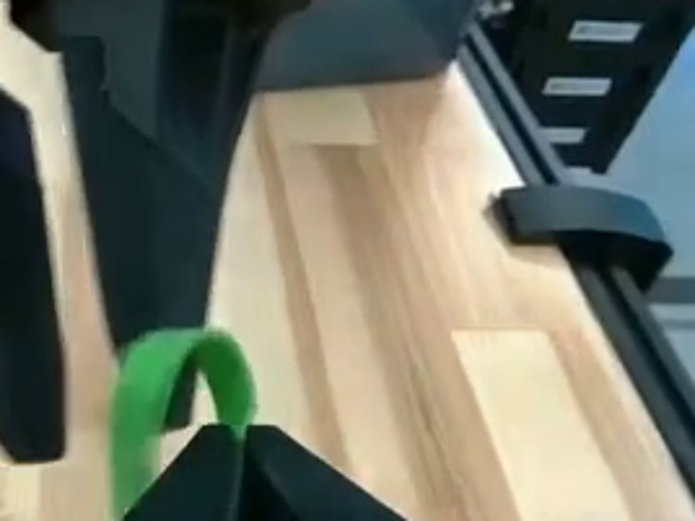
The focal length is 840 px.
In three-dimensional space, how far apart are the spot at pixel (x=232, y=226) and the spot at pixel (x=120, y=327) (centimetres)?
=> About 19.9 centimetres.
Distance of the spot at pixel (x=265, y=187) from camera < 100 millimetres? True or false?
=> False.
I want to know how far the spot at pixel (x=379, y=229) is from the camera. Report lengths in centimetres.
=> About 31.8 centimetres.
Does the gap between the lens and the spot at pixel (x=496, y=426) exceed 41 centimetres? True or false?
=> False.
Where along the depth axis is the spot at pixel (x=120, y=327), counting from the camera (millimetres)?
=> About 104 millimetres.
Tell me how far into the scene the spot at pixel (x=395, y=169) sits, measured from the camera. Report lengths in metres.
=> About 0.346 metres.
